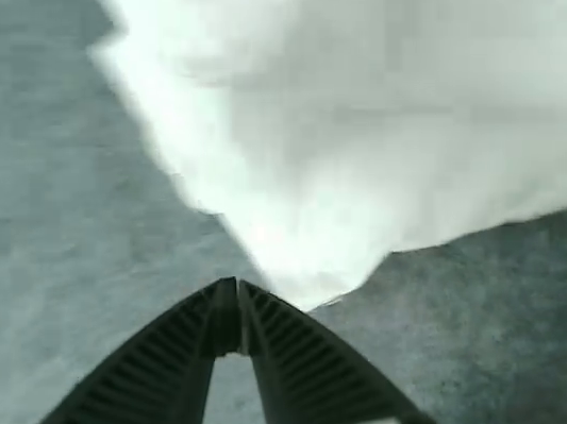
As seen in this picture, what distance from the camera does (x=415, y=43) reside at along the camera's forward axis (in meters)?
0.171

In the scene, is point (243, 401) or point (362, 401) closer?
point (362, 401)

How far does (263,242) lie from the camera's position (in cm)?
19.4

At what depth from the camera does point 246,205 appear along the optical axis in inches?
7.51

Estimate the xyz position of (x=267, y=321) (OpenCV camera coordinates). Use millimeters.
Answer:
(-4, 26, 112)

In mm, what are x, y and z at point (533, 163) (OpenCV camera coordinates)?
(91, -18, 180)

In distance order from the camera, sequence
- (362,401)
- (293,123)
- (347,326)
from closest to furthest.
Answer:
(362,401) → (293,123) → (347,326)

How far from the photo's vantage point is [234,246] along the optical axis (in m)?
0.196

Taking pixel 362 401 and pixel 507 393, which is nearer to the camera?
pixel 362 401

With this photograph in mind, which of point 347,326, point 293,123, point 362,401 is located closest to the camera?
point 362,401

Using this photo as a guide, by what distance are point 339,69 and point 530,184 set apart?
0.082 meters

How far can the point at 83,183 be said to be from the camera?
0.192m

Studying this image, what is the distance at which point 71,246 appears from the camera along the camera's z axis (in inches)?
7.85

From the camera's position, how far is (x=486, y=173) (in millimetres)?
181

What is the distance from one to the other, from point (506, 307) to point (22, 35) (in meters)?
0.214

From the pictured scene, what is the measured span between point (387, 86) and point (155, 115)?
8.7cm

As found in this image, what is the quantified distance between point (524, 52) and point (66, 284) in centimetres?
20.0

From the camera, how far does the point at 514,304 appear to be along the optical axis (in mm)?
195

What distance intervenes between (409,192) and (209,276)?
0.286 ft

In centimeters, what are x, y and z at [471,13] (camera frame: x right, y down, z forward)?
(6.4, -6.8, 16.7)

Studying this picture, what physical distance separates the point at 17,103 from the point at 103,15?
0.162 ft

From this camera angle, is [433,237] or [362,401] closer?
[362,401]

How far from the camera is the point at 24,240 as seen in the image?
200 millimetres
